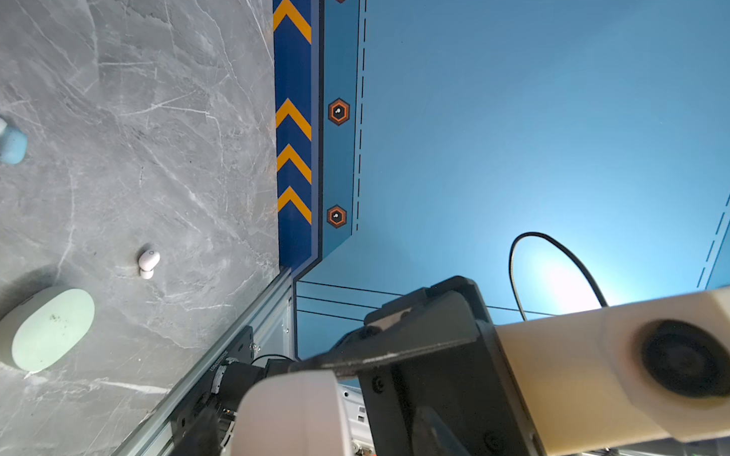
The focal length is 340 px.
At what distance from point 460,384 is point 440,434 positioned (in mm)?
74

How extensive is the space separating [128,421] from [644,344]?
15.84 inches

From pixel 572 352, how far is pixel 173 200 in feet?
1.196

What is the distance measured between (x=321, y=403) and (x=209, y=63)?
433 millimetres

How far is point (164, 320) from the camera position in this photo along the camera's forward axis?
1.141 ft

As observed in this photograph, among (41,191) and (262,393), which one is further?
(41,191)

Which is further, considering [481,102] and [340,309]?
[340,309]

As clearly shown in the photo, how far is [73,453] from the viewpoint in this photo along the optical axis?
247 mm

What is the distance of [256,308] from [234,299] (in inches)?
3.36

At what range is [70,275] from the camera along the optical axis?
0.235 m

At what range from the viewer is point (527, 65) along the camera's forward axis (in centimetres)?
61.3

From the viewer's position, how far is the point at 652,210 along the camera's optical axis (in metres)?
0.653

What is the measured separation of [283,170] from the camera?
70.1 centimetres

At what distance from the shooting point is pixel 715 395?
0.110 m

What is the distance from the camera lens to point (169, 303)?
0.353 m

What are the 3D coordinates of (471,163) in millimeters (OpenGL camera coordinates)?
(190, 111, -664)

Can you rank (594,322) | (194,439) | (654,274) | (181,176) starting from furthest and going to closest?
(654,274) → (181,176) → (594,322) → (194,439)

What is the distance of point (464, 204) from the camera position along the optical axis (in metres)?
0.685

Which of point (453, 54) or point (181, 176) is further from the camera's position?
point (453, 54)

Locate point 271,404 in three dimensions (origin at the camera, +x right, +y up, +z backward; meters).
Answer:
(-0.022, -0.038, -0.075)

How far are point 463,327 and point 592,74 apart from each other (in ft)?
2.043

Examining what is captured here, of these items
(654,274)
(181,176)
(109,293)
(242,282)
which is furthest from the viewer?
(654,274)

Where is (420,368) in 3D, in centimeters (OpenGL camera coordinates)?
(2.5, -6.3, -16.6)
